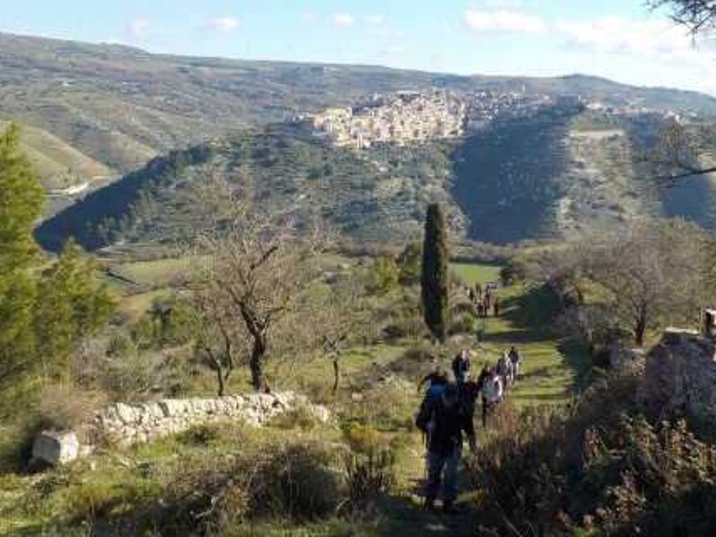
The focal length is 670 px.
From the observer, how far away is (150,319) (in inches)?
1362

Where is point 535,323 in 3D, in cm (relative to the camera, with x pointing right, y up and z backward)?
(976, -299, -3617)

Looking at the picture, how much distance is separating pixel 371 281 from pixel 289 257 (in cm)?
2818

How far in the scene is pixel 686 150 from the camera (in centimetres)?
798

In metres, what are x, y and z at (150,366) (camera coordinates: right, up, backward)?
(-5.24, -2.49, -17.52)

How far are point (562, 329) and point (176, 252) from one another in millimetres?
17435

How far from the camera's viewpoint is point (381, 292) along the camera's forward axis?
42.8 metres

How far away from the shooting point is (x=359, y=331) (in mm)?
21331

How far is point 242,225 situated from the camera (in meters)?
15.5

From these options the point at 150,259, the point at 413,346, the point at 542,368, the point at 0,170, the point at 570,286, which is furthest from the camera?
the point at 150,259

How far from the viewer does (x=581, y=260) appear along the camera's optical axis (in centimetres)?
3191

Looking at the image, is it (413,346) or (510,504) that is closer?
(510,504)

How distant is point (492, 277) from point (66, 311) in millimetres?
46513

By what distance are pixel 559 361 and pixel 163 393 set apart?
14.7m

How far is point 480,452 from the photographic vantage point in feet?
23.7

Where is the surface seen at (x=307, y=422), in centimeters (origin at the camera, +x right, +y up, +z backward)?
(-93, -288, -1274)

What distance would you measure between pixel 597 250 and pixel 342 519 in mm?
25941

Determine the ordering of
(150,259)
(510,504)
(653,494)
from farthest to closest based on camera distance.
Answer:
(150,259) > (510,504) > (653,494)

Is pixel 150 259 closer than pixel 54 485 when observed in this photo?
No

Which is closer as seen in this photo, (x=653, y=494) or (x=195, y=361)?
(x=653, y=494)

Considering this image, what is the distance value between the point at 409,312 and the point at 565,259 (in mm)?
9567

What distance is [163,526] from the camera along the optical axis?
6.76 metres

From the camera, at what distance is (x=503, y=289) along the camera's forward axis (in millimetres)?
48566
